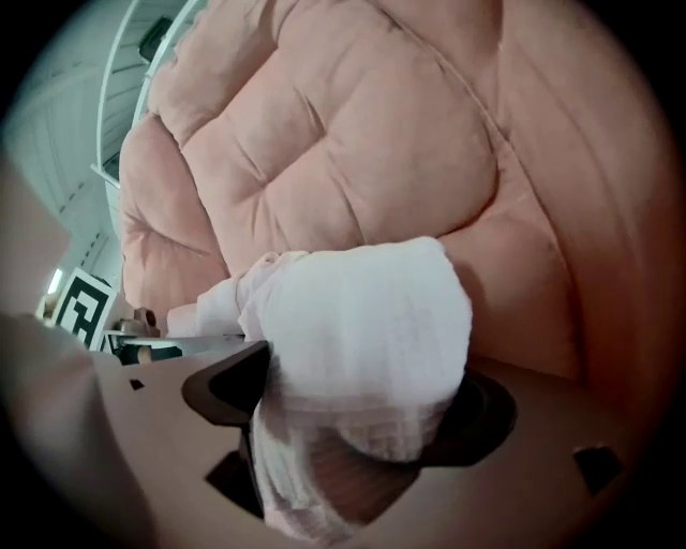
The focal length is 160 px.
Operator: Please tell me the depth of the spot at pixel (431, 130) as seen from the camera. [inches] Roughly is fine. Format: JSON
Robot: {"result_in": 3}
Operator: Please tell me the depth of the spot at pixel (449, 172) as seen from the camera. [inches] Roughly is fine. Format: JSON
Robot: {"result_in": 4}
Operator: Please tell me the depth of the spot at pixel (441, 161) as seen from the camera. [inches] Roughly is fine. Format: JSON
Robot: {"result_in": 4}
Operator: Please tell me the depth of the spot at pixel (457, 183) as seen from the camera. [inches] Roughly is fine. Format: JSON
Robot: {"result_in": 4}
